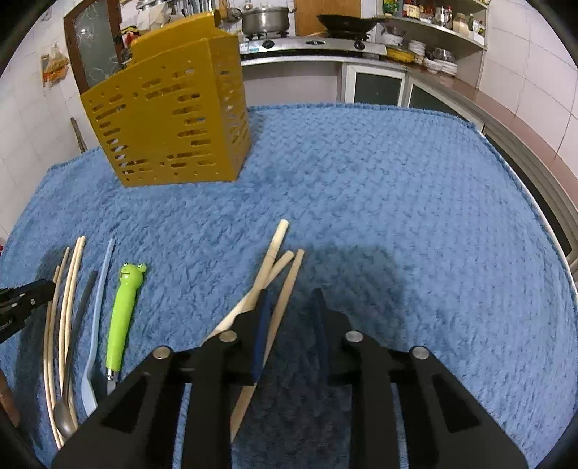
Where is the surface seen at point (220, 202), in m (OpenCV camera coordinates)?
(-0.058, -0.029, 0.179)

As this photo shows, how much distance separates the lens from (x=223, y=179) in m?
0.19

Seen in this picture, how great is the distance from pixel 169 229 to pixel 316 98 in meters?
1.07

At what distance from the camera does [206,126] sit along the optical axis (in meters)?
0.15

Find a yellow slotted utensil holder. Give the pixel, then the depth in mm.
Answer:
(170, 119), 144 mm

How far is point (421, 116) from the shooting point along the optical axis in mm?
286

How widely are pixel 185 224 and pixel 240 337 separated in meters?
0.12

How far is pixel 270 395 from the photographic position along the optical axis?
0.09 meters

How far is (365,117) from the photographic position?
0.28 m

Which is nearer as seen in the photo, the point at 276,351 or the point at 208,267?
the point at 276,351

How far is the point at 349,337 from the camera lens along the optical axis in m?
0.07

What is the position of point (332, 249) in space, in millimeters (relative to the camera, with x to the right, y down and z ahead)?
(28, 8, 148)

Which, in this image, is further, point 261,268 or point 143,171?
point 143,171

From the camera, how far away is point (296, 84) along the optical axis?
0.88 metres

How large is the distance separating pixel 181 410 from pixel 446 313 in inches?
6.83

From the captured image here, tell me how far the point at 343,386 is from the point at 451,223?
0.517 feet

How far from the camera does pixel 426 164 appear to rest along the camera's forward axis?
209 mm

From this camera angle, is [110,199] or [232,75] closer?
[232,75]
